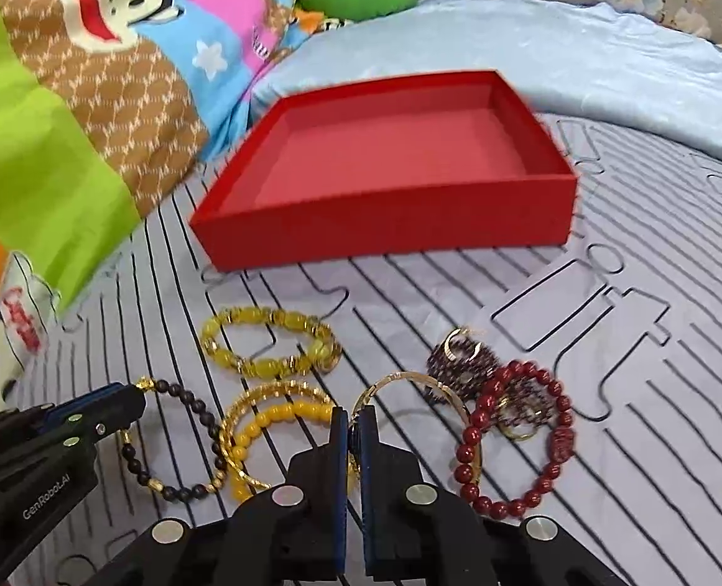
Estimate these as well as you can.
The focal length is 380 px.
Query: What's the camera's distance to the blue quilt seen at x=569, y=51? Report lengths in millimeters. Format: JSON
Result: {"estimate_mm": 437}
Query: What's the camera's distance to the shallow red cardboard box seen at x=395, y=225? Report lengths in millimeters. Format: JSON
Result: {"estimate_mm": 222}
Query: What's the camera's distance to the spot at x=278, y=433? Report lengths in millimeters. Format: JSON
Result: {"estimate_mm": 176}
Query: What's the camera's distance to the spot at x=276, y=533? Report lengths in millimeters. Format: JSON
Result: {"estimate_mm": 63}
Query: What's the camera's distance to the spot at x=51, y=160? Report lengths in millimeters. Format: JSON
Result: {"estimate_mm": 291}
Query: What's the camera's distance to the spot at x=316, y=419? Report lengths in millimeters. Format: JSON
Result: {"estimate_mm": 178}
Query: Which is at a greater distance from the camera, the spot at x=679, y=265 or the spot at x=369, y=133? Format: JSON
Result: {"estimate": "spot at x=369, y=133"}
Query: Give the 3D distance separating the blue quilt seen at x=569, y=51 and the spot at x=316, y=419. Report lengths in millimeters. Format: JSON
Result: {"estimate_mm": 607}
